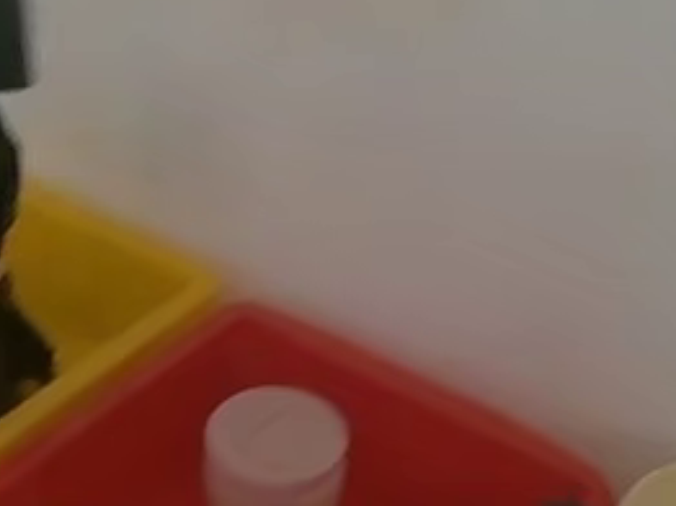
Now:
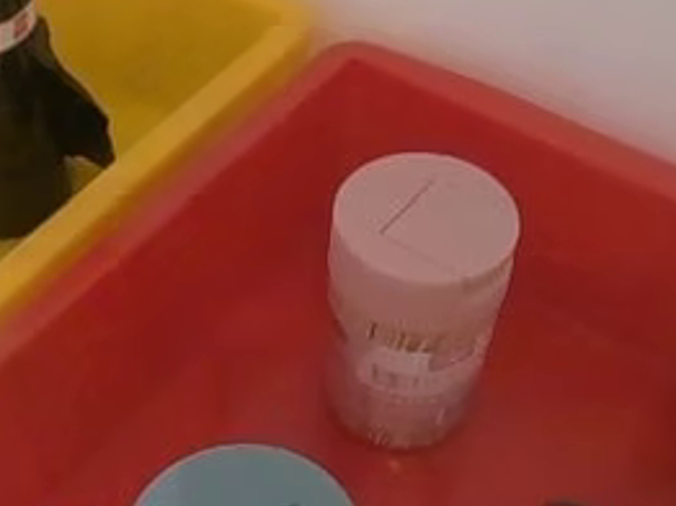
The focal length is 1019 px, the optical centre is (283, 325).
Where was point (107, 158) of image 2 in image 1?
[48, 379]
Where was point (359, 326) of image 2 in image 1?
out of view
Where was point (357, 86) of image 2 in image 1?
[244, 334]
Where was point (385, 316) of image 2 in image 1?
out of view
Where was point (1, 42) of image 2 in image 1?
out of view
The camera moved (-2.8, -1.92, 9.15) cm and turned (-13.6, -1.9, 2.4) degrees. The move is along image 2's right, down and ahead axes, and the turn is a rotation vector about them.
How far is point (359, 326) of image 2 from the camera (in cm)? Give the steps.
Same point in image 1: out of view, so can't triangulate
Depth ~ 27.9 cm
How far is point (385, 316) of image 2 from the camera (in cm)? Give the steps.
Same point in image 1: out of view, so can't triangulate
Depth ~ 26.9 cm
